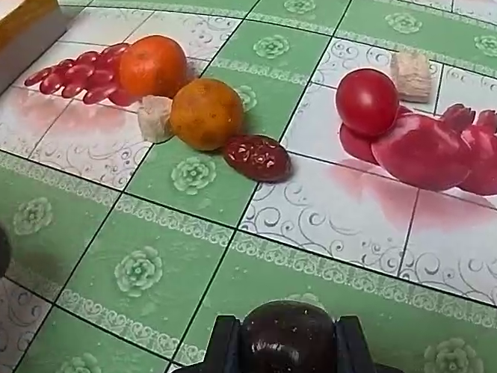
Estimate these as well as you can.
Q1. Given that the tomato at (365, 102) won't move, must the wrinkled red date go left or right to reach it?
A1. right

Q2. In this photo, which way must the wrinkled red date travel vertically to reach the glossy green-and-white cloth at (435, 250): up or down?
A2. down

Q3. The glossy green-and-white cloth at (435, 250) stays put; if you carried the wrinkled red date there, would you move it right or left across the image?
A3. right

